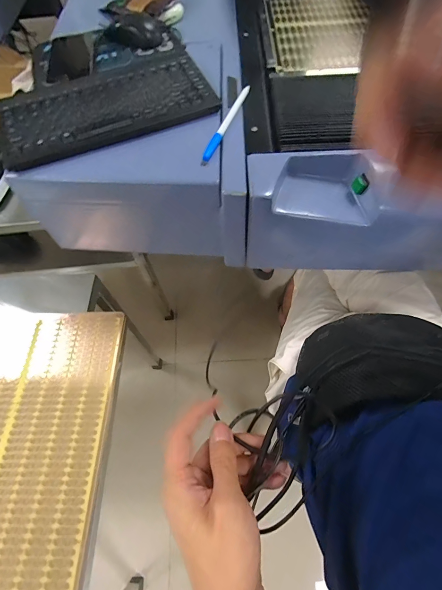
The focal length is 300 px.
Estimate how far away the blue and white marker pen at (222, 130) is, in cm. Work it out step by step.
Edges: (250, 86), (201, 165)
Actual size across the view: about 12.6 cm
Size in the image = sqrt((250 - 201)^2 + (165 - 86)^2) = 93 px
Distance from the camera = focal length * actual size / size in the image = 300 * 12.6 / 93 = 40.6 cm
